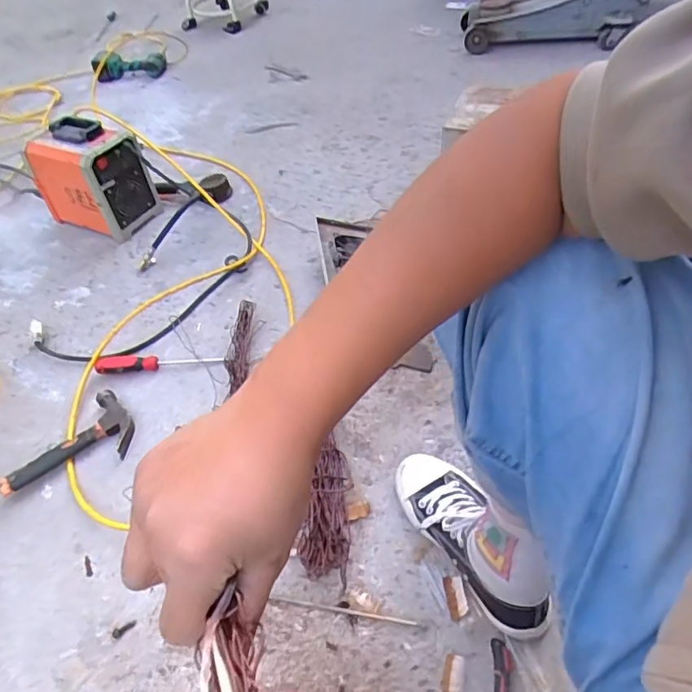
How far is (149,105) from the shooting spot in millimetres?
1507

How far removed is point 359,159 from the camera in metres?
1.316

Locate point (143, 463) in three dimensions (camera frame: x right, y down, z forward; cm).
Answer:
(-10.1, 5.9, 26.3)

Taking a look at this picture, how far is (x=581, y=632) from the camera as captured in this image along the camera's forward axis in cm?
34.4

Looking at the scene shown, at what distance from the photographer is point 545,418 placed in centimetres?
33.4

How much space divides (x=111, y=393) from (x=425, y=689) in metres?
0.629

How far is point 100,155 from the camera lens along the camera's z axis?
1.028 m

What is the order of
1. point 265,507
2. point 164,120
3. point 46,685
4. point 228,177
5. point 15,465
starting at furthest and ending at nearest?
point 164,120, point 228,177, point 15,465, point 46,685, point 265,507

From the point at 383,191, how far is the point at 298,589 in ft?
2.922

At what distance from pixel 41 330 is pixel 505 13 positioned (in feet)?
4.996

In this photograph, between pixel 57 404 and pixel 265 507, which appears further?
pixel 57 404

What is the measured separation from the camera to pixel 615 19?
146.3 cm

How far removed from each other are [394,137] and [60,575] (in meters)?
1.194

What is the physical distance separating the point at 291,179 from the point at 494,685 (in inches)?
42.88

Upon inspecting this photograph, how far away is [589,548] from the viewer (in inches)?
12.93

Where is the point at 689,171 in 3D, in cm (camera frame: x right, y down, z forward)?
(13.1, -6.6, 20.1)

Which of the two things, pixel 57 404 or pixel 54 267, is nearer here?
pixel 57 404

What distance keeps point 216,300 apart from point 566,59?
1.383 m

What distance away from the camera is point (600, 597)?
12.98 inches

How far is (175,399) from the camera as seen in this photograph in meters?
0.870

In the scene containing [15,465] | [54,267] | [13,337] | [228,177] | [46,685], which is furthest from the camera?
[228,177]

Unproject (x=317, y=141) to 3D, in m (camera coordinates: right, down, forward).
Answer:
(-0.075, -0.545, 1.404)

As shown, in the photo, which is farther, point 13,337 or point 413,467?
point 13,337
